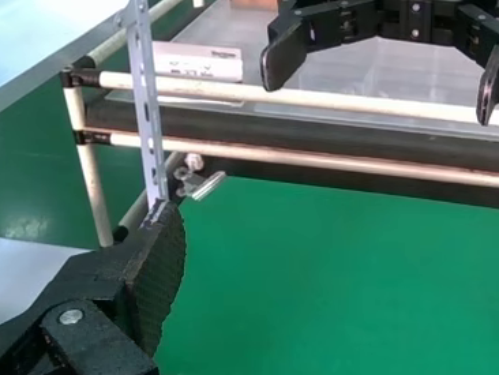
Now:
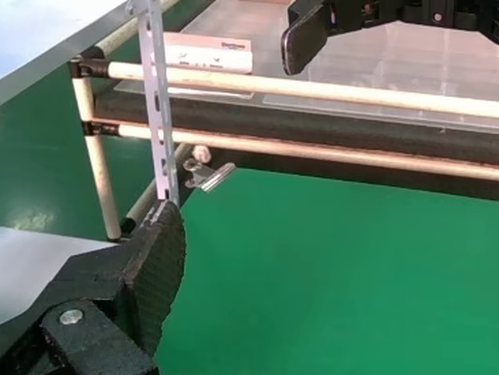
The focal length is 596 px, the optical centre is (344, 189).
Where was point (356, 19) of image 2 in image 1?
[335, 36]
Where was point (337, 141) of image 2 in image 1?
[328, 148]
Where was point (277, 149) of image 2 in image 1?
[267, 156]
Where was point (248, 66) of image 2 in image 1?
[238, 74]
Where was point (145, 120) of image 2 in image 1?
[135, 129]
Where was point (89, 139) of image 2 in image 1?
[81, 148]
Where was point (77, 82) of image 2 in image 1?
[68, 92]
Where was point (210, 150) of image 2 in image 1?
[202, 158]
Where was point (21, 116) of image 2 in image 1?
[14, 125]
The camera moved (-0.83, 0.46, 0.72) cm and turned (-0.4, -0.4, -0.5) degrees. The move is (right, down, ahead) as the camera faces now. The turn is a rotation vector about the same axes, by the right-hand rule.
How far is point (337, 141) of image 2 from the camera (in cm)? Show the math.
In image 1: (328, 148)
Lens distortion: small
Without the rotation = (328, 148) rotated by (0.4, 0.4, 0.5) degrees = (333, 144)
Shift in x = 333 − 337 = -4 px, too small to triangulate
Estimated depth ≈ 106.2 cm
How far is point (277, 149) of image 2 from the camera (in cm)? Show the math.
In image 1: (267, 156)
Lens distortion: small
Without the rotation = (267, 156) rotated by (0.4, 0.4, 0.5) degrees = (272, 151)
Shift in x = 272 − 277 = -5 px, too small to triangulate
Estimated depth ≈ 108.8 cm
